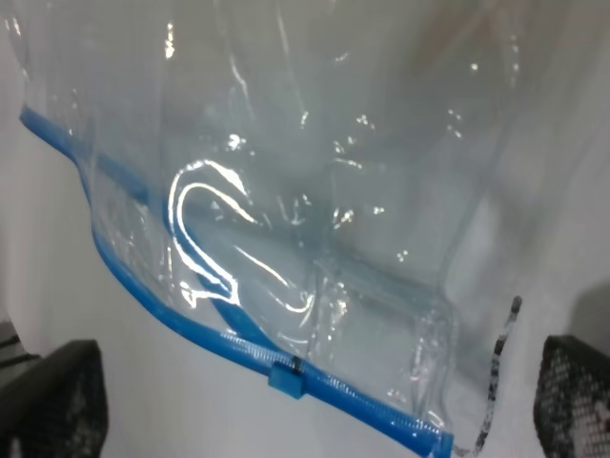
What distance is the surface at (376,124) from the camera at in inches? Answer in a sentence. The depth is 6.6 inches.
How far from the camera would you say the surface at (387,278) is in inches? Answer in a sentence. The camera is 6.5 inches from the surface at (387,278).
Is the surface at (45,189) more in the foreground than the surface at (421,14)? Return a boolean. false
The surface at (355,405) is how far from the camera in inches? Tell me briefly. About 5.9 inches.
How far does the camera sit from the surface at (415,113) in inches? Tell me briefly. Approximately 6.1 inches.
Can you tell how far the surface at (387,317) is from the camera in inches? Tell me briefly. 6.6 inches from the camera.
